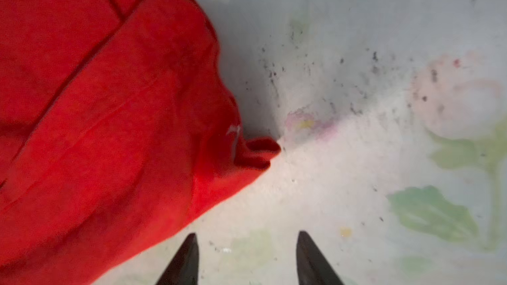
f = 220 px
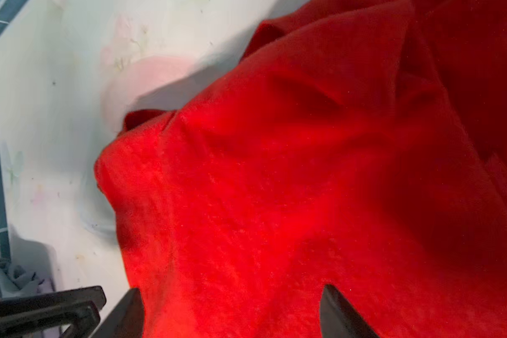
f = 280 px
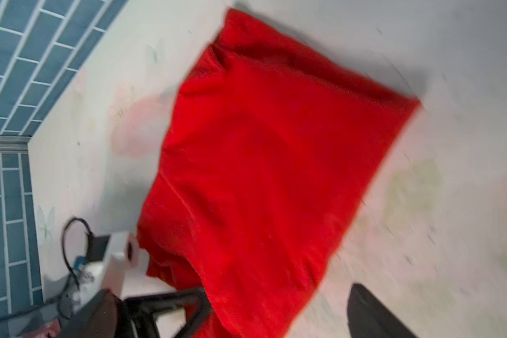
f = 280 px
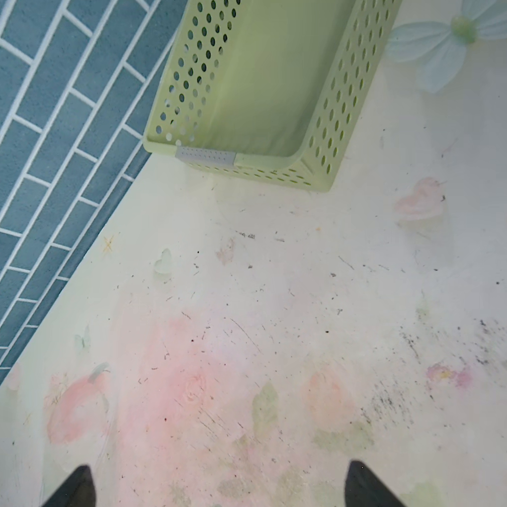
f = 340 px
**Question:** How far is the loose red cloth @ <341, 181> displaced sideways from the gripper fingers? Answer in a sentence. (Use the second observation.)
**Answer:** It comes to 52 mm right.

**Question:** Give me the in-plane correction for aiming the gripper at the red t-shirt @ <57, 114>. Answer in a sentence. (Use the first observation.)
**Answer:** Translate 106 mm left and 30 mm up.

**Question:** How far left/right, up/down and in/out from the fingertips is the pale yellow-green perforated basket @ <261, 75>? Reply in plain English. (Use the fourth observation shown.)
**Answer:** 58 mm right, 113 mm up and 405 mm forward from the fingertips.

